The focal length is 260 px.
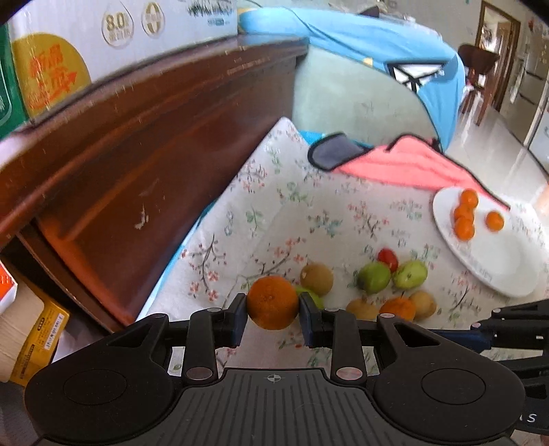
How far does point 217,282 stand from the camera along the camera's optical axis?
0.732 ft

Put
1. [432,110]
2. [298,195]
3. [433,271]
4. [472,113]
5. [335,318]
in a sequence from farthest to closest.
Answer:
[472,113] → [432,110] → [298,195] → [433,271] → [335,318]

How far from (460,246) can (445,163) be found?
17.4 cm

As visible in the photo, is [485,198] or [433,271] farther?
[485,198]

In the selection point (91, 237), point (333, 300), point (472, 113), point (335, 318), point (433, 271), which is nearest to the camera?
point (335, 318)

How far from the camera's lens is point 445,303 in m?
0.21

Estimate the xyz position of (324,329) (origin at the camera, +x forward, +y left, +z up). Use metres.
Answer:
(0.100, -0.020, -0.038)

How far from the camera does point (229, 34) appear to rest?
26.2 cm

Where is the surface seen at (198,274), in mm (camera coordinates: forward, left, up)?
(211, 66, -32)

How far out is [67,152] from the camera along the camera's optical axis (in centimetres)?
8.2

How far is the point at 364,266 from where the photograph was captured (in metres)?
0.22

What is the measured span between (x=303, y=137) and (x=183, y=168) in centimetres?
28.2

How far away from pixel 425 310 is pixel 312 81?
42.0cm

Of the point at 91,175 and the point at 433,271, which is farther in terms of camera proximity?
the point at 433,271

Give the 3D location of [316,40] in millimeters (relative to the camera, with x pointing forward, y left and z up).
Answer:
(350, -73, 347)

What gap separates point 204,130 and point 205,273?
0.418 feet

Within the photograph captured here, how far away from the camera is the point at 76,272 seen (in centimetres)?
12.7

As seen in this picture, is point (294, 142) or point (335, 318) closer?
point (335, 318)

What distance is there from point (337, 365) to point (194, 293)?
0.524 feet

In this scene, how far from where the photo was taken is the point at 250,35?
0.30 metres

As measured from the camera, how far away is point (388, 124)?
1.346 feet

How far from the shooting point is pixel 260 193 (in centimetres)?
29.0

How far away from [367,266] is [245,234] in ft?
0.41
